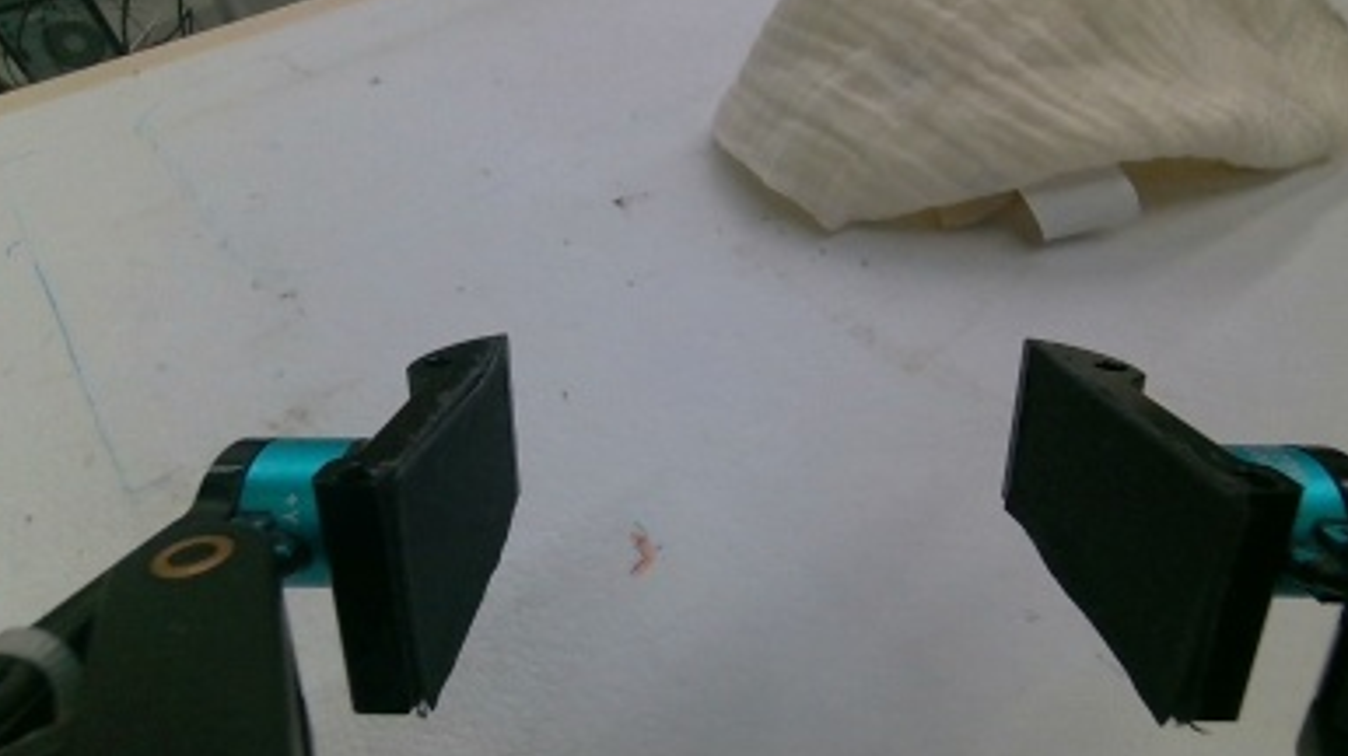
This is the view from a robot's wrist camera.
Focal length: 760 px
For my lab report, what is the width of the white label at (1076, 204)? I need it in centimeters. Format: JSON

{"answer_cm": 1.8}

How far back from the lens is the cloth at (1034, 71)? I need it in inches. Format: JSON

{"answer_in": 9.3}

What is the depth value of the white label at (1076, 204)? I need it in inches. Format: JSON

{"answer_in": 9.6}

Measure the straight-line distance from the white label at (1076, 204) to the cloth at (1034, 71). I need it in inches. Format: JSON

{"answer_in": 1.8}

